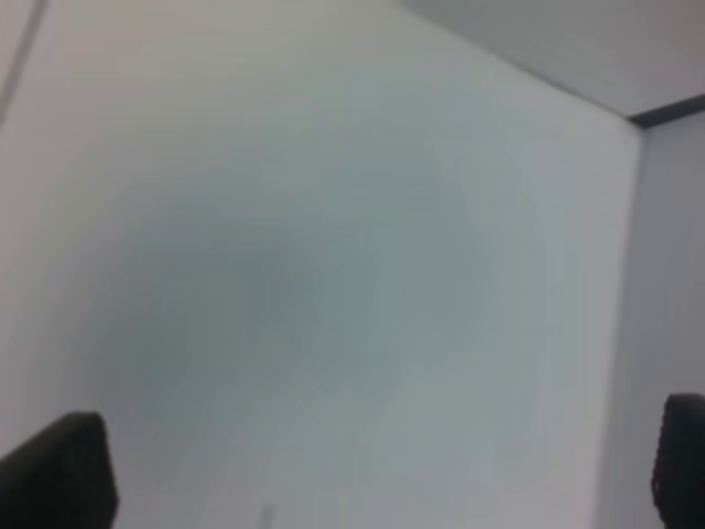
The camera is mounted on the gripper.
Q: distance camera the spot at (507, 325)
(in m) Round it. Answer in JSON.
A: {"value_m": 0.50}
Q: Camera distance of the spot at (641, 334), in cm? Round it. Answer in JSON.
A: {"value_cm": 54}
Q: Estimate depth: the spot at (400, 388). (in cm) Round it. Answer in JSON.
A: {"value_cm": 45}
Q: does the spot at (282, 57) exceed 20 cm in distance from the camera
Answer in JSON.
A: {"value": true}
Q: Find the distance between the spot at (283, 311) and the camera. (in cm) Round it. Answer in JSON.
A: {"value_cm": 41}
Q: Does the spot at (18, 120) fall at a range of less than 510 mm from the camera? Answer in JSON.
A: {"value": true}
